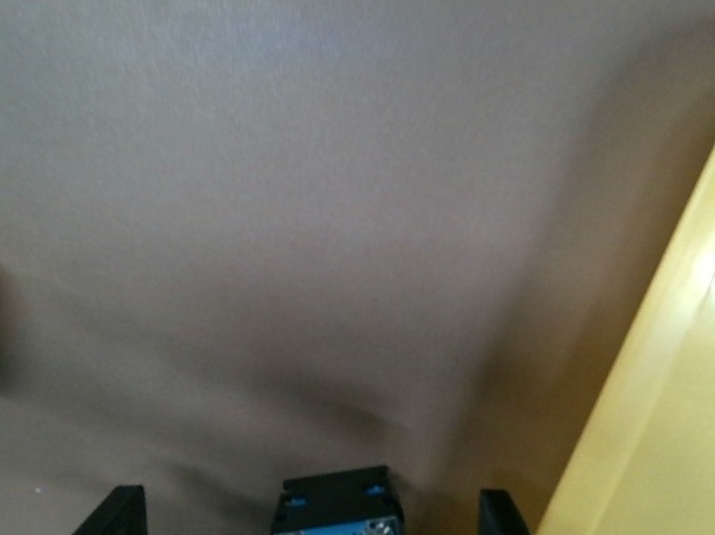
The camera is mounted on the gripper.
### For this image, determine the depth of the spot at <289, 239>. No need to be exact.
16 cm

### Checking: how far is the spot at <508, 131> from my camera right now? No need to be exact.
16 cm

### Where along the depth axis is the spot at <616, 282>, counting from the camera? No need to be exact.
17 cm

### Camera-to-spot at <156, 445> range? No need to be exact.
17 cm

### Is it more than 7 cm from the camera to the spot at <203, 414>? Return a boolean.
True

